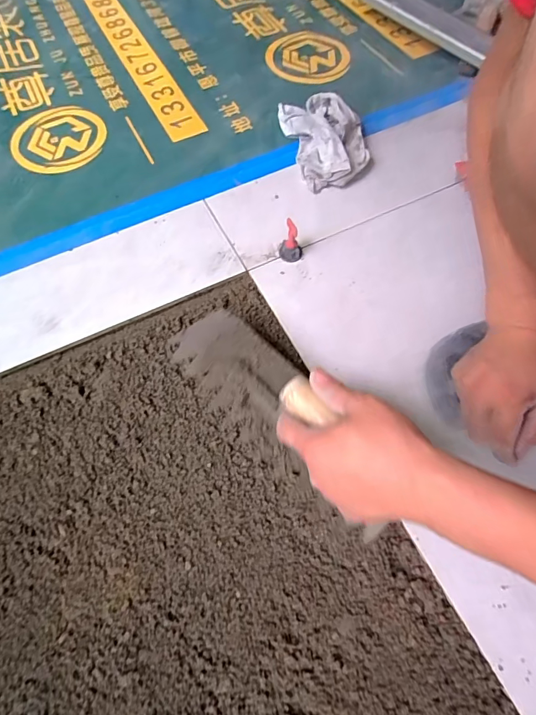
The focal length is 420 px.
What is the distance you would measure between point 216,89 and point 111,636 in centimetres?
83.3

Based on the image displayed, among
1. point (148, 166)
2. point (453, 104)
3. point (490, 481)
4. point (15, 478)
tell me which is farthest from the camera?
point (453, 104)

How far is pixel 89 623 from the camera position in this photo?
40.1 centimetres

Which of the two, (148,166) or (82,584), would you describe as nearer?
(82,584)

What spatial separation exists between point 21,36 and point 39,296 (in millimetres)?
668

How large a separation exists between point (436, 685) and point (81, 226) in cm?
67.5

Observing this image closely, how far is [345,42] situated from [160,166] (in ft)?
1.590

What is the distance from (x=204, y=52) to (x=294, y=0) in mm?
263

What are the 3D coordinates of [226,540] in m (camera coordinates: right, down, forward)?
(-0.045, 0.182, 0.434)

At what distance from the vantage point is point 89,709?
37.5cm

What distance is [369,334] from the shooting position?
0.535 metres

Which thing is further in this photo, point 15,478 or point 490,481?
point 15,478

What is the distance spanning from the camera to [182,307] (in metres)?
0.555

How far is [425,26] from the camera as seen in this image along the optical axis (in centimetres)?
74.8

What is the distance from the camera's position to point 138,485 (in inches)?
17.87

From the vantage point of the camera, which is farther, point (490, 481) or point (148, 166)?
point (148, 166)

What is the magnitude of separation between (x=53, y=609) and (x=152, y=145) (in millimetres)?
663

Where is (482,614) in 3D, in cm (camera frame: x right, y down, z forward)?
(19.5, 23.4, 41.4)

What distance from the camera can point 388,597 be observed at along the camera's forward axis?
16.47 inches

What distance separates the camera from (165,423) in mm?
485

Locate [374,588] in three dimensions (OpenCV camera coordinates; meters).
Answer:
(0.099, 0.218, 0.421)

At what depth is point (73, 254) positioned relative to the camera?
0.582 metres

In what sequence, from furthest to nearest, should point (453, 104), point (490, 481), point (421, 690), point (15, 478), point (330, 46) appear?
point (330, 46)
point (453, 104)
point (15, 478)
point (421, 690)
point (490, 481)
